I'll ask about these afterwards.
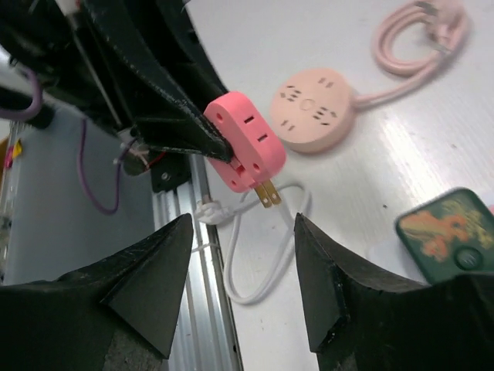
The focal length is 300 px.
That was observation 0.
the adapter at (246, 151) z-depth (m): 0.17
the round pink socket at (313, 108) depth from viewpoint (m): 0.35
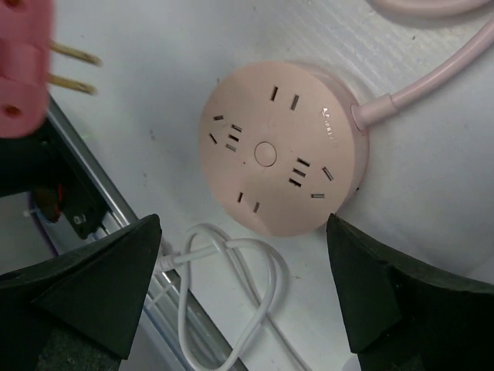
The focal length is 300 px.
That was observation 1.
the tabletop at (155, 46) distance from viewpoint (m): 0.23
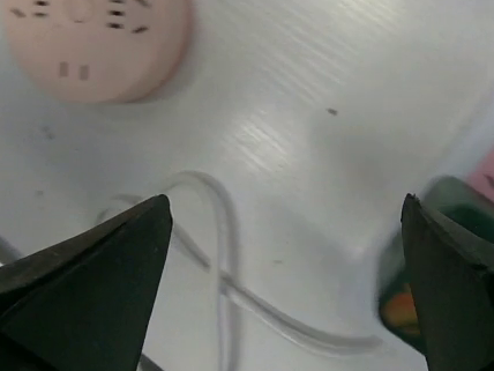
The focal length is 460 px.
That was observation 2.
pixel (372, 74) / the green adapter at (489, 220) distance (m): 0.10
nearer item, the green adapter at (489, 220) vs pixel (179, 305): green adapter at (489, 220)
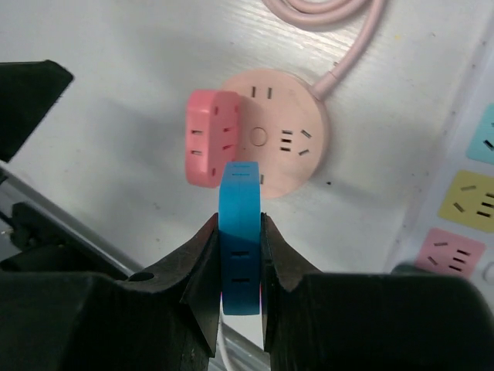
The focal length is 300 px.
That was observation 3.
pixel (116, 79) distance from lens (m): 0.30
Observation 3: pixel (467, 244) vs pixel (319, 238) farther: pixel (319, 238)
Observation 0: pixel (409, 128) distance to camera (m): 0.32
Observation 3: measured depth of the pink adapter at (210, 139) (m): 0.19
